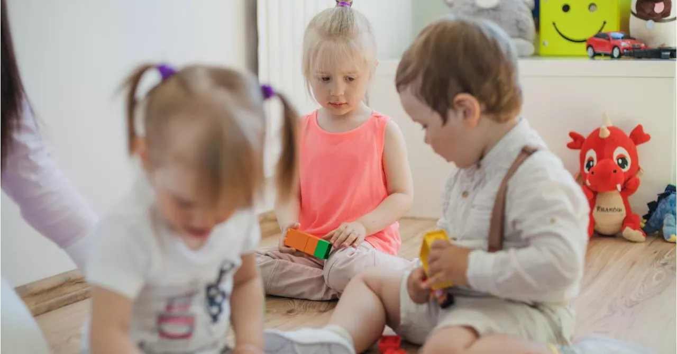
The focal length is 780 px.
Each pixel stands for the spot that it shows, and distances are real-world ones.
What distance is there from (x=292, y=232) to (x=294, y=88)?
0.66 m

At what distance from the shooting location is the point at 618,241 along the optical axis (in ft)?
6.44

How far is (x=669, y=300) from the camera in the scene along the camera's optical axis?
4.80 ft

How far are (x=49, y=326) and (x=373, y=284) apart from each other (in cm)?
60

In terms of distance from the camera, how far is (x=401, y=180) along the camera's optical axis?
1.57 meters

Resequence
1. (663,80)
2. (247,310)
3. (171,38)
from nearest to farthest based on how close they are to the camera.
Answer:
(247,310) → (171,38) → (663,80)

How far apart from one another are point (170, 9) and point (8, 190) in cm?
64

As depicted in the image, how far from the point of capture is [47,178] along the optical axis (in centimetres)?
117

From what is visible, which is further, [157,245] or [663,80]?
[663,80]

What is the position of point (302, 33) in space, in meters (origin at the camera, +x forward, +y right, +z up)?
(2.03, -0.10, 0.38)

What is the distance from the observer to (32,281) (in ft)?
4.79

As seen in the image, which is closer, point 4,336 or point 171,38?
point 4,336

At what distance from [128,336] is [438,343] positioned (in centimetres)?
41

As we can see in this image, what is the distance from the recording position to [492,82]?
1021 millimetres

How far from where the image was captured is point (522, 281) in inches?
39.0

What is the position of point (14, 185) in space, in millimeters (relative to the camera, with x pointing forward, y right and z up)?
(1165, -488, -13)

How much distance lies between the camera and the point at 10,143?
3.73 ft

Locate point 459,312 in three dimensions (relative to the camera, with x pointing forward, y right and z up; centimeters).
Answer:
(106, 17, -19)

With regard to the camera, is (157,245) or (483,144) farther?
(483,144)

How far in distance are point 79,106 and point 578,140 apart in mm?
1260

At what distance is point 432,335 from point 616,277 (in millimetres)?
736

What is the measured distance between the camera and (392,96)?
2.26m

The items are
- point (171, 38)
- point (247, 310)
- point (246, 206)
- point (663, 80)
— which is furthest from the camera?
point (663, 80)
